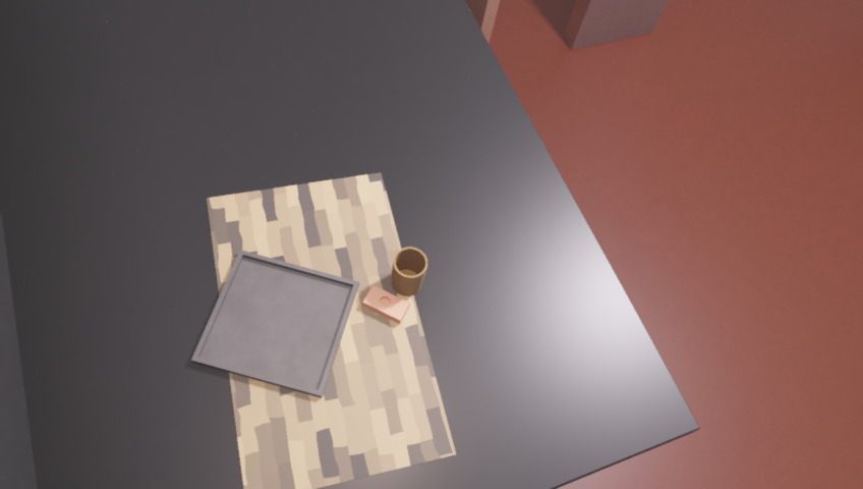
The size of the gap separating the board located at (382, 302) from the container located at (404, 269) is 1cm.
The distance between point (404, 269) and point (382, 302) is 7cm.
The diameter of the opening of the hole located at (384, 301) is 2cm.
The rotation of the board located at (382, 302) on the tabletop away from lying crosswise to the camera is 25 degrees.
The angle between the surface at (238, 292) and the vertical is 90 degrees.
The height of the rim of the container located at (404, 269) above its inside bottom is 7cm.
